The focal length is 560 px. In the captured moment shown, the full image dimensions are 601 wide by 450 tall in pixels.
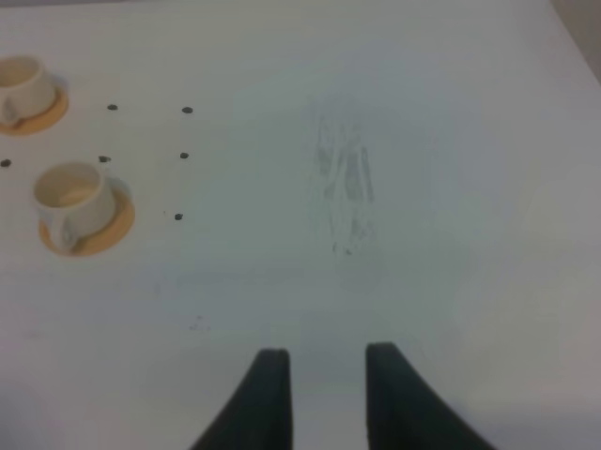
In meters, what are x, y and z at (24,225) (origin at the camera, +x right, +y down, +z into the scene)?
(-0.222, -0.003, 0.463)

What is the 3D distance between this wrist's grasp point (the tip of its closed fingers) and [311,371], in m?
0.26

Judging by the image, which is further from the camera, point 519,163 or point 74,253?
point 519,163

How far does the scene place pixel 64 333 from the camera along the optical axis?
0.40 m

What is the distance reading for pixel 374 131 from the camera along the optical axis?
0.52m

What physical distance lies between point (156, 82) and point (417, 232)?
31.3cm

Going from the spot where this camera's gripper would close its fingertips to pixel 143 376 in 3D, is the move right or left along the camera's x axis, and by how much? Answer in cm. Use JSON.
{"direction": "left", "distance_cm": 10.7}

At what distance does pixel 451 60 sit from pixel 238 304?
0.35 meters

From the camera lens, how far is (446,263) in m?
0.43

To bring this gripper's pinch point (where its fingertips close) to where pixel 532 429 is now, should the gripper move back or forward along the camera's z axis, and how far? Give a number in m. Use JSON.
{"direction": "forward", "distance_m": 0.226}

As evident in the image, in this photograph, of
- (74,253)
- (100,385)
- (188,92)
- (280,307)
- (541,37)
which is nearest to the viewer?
(100,385)

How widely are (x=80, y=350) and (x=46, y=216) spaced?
103 mm

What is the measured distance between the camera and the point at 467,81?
565 millimetres

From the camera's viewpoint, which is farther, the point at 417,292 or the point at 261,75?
the point at 261,75

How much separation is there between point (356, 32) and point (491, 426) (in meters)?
0.44

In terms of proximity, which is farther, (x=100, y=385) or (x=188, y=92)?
(x=188, y=92)

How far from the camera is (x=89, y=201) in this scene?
16.59 inches

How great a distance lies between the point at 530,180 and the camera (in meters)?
0.48

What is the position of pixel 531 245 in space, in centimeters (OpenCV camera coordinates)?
(17.8, 1.2, 43.5)

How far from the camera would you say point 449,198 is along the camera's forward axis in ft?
1.54

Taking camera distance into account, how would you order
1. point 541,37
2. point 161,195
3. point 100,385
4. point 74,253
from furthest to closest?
1. point 541,37
2. point 161,195
3. point 74,253
4. point 100,385

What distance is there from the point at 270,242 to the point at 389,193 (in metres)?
0.11

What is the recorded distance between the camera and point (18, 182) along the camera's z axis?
494 millimetres

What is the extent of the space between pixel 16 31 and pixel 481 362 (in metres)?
0.60

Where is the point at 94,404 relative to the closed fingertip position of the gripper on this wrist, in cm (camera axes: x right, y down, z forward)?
(-4.1, 0.1, -1.8)

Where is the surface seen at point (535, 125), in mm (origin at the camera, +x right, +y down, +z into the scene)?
(216, -95, 521)

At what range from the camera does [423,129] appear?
20.55 inches
